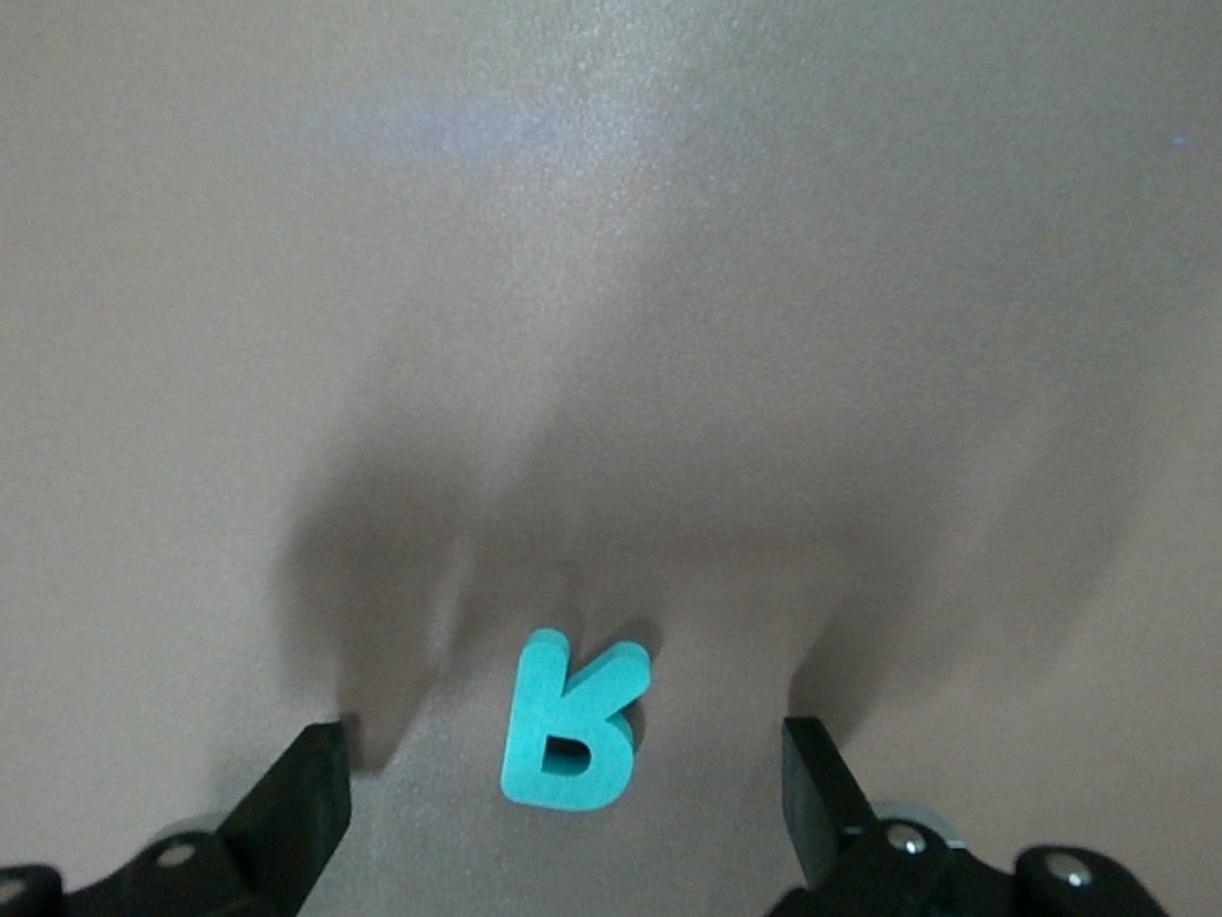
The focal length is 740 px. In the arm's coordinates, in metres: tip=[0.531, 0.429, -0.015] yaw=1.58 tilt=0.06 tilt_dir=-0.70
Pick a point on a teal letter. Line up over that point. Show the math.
Teal letter: pixel (579, 711)
Spot straight below the gripper: (566, 730)
Offset right in the image ≈ 0.004 m
Offset up in the image ≈ 0.013 m
Image right, in the arm's axes = (cos(yaw), sin(yaw)) = (cos(1.58), sin(1.58)) = (-0.009, 1.000)
Image up, in the arm's axes = (-sin(yaw), cos(yaw)) = (-1.000, -0.009)
Move = offset right × image right + offset up × image up = 0.004 × (-0.009, 1.000) + 0.013 × (-1.000, -0.009) = (-0.013, 0.004) m
Goal = tip + move = (0.531, 0.429) + (-0.013, 0.004) = (0.518, 0.433) m
Length of the move = √((-0.013)² + 0.004²) = 0.014 m
Lined up before the move (within 0.02 m)? 0.014 < 0.02, so yes
